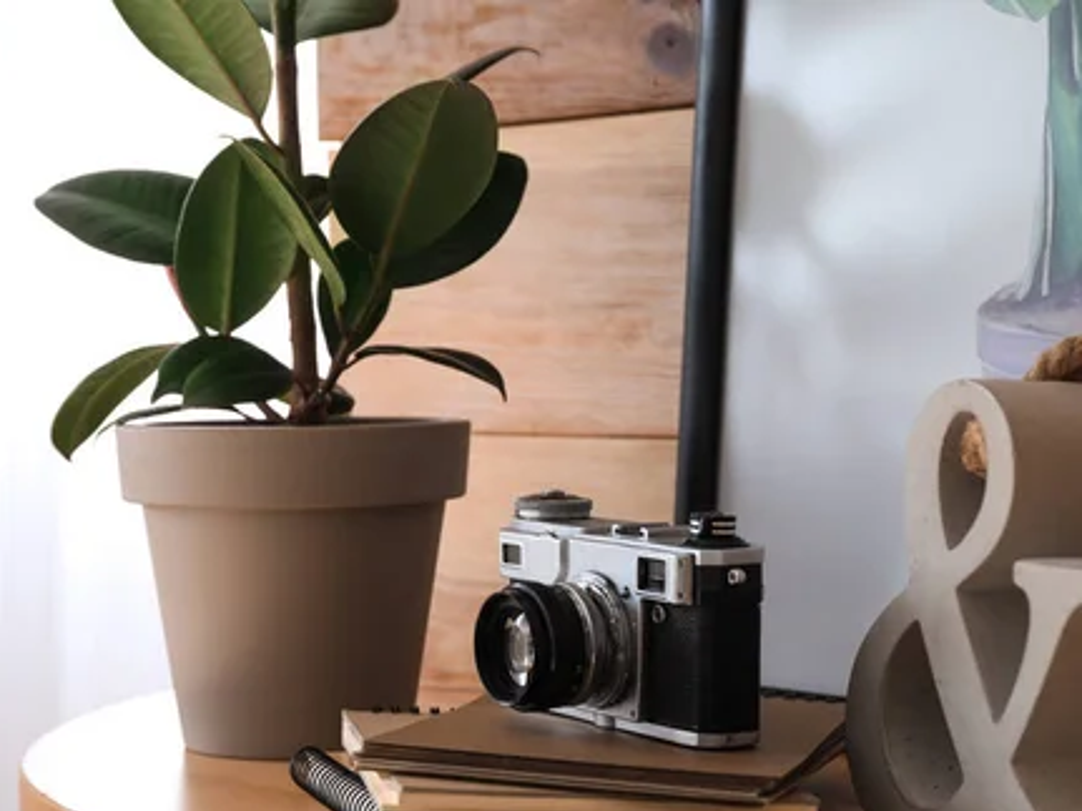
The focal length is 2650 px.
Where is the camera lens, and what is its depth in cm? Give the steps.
Pixel: (556, 646)
Edge pixels: (475, 651), (631, 641)
Span in pixels = sqrt((631 - 475)^2 + (651 - 641)^2) = 156 px
Physical span ≈ 6.4 cm
Depth = focal length * physical span / span in pixels = 2650 * 6.4 / 156 = 108.7 cm
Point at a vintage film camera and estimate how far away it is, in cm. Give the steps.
Pixel: (626, 623)
Edge pixels: (505, 588), (756, 661)
Span in pixels = sqrt((756 - 505)^2 + (661 - 588)^2) = 261 px
Physical span ≈ 10.6 cm
Depth = focal length * physical span / span in pixels = 2650 * 10.6 / 261 = 107.6 cm
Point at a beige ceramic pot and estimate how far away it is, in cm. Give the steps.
Pixel: (292, 568)
Edge pixels: (229, 754), (342, 423)
Span in pixels = sqrt((342 - 229)^2 + (754 - 423)^2) = 350 px
Physical span ≈ 16.0 cm
Depth = focal length * physical span / span in pixels = 2650 * 16.0 / 350 = 121.1 cm
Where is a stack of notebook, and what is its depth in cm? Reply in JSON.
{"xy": [578, 794], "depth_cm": 101.3}
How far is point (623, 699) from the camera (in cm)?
108.4
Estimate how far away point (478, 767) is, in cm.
102.1
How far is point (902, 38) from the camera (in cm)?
129.2
